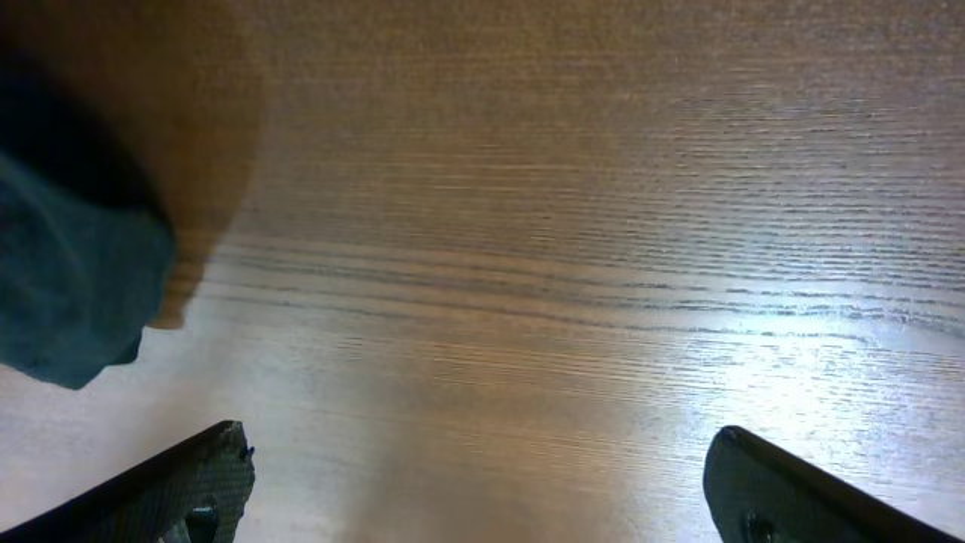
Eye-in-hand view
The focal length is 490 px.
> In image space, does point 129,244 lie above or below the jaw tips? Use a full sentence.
In the photo, point 129,244 is above the jaw tips.
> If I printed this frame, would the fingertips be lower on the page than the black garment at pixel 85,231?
Yes.
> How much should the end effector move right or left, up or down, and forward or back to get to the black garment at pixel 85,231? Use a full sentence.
The TCP reaches the black garment at pixel 85,231 after a tool-frame translation of 0.162 m left, 0.003 m up and 0.115 m forward.
